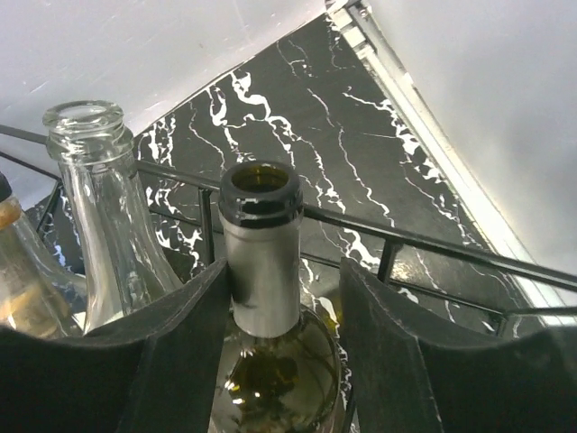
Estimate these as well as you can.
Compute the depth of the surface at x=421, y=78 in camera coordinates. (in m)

0.350 meters, roughly.

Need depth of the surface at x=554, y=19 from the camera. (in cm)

It's about 15.3 centimeters away.

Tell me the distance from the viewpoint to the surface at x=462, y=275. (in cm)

The camera is 30.3 centimeters from the surface at x=462, y=275.

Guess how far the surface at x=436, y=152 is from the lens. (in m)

About 0.336 meters from the camera.

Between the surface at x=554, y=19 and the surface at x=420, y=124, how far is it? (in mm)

188 millimeters

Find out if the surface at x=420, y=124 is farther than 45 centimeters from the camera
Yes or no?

no

